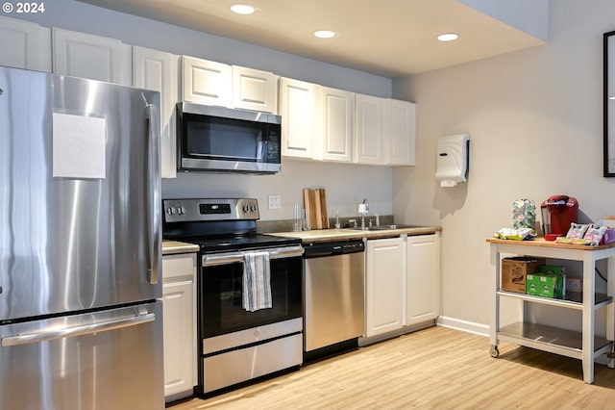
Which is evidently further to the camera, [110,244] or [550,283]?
[550,283]

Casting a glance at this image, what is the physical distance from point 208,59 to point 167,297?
5.75 ft

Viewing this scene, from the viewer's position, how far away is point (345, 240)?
3650 mm

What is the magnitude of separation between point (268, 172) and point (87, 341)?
171 cm

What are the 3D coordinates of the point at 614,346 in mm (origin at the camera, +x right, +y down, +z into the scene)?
(2113, 975, 3373)

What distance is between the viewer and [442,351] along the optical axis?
12.3ft

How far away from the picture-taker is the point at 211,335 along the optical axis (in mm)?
2883

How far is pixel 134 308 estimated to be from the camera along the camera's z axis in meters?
2.30

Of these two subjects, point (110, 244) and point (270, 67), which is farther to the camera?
point (270, 67)

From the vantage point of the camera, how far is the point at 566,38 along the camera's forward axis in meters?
3.62

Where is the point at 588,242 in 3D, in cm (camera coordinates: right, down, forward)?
(178, 23, 310)

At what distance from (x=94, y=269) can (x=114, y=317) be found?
0.81 ft

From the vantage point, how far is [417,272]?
167 inches

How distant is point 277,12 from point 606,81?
2.33 meters

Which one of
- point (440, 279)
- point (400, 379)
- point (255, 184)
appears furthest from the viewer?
point (440, 279)

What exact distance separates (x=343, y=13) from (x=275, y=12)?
1.40 ft

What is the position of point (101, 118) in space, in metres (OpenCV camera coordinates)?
(-0.91, -0.38, 2.16)

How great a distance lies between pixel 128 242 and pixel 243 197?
4.96 ft

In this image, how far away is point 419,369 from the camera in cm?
339

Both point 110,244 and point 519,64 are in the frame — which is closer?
point 110,244

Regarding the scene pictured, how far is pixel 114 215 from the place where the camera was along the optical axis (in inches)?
86.9

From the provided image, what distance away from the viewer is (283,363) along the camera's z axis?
3.26 metres

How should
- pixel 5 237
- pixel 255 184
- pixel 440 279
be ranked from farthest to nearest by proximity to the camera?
pixel 440 279 → pixel 255 184 → pixel 5 237
